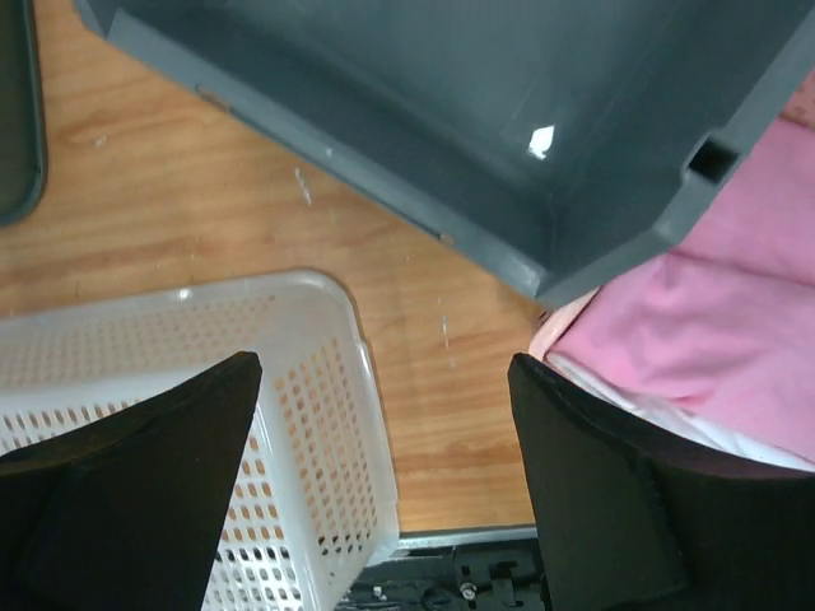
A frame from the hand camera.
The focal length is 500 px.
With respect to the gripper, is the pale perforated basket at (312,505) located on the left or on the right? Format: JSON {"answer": "left"}
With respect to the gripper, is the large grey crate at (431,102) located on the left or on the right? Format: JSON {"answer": "right"}
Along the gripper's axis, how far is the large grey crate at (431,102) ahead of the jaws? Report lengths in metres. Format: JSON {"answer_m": 0.229}
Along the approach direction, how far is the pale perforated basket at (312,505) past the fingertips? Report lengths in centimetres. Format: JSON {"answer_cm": 2.4}
